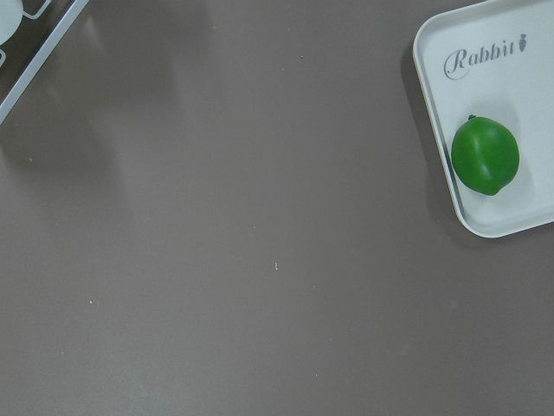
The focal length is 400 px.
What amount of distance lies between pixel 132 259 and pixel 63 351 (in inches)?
4.58

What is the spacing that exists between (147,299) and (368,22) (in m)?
0.350

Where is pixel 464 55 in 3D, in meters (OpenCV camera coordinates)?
(0.183, -0.151, 0.394)

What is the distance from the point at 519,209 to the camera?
39.7 cm

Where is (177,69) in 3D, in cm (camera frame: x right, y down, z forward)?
(-9.8, -13.9, 39.7)

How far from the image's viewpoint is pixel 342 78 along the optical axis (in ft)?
1.301

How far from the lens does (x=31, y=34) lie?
39.4cm

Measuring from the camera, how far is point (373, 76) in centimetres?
39.6

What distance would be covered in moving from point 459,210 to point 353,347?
0.169 metres

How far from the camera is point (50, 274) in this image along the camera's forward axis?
40.1cm

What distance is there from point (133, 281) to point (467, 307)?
1.091 ft

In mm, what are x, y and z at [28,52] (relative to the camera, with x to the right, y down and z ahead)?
(-246, -156, 395)

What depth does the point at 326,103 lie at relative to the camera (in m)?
0.397

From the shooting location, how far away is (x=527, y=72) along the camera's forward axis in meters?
0.394

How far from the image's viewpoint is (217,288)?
1.315 feet

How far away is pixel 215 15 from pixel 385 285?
315mm

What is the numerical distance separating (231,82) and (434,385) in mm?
362

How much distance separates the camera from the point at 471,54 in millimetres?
394
